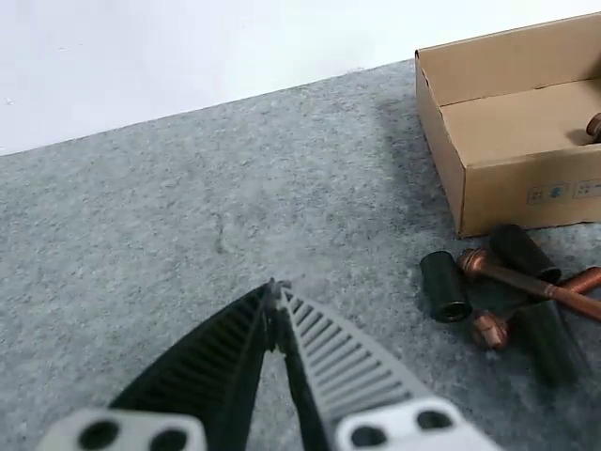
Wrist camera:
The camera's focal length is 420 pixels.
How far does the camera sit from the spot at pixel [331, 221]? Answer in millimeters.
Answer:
287 mm
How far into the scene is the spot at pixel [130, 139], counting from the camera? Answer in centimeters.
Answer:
44.9 cm
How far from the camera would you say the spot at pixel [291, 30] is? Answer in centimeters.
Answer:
41.0 cm
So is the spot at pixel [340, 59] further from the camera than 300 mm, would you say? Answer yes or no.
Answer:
yes
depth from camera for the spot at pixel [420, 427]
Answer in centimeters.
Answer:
7.5 cm
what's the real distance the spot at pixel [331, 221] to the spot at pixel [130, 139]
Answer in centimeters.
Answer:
27.2 cm
